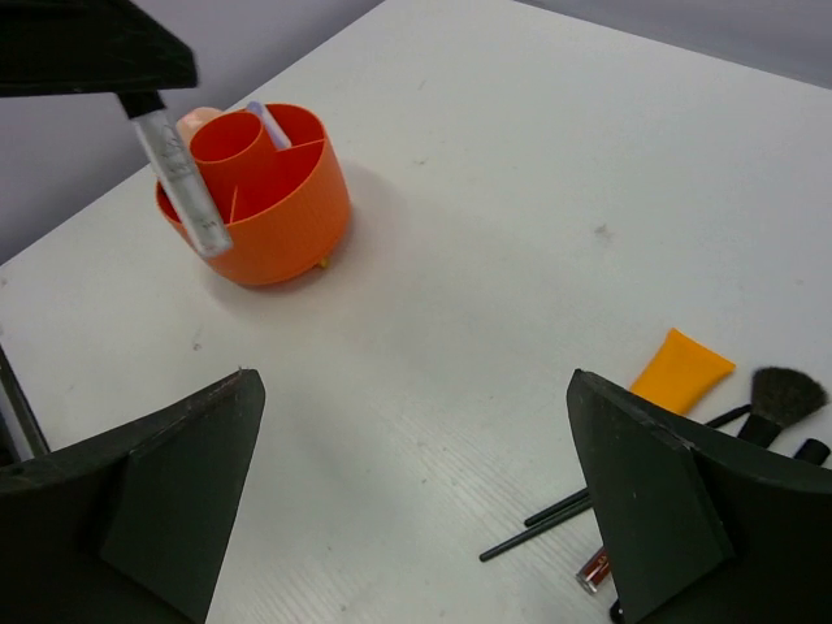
If air were blown at the silver tube from the outside inward toward the photo's middle, which way would the silver tube be pushed, left or right?
A: right B: left

A

If the robot's rightward approach in the camera view was meant to end in line with the silver tube, which error did it make, overshot or stopped short?
A: stopped short B: overshot

B

